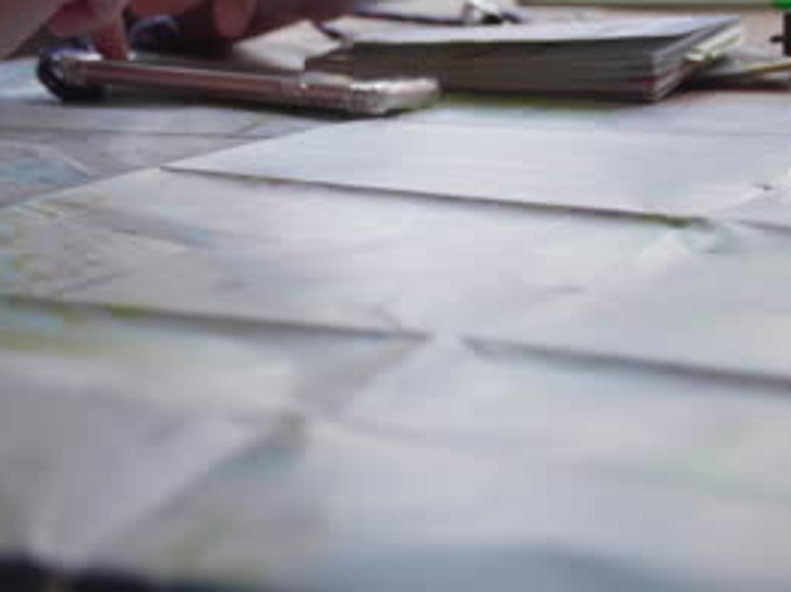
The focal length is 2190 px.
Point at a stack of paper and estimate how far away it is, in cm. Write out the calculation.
Pixel: (544, 55)
Edges: (309, 61), (738, 37)
Span in pixels = √((738 − 309)² + (61 − 37)²) = 430 px
Physical span ≈ 19.2 cm
Depth = focal length × physical span / span in pixels = 2190 × 19.2 / 430 = 97.8 cm
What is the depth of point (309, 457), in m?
0.588
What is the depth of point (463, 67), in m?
0.993
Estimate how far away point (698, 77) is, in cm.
101.8
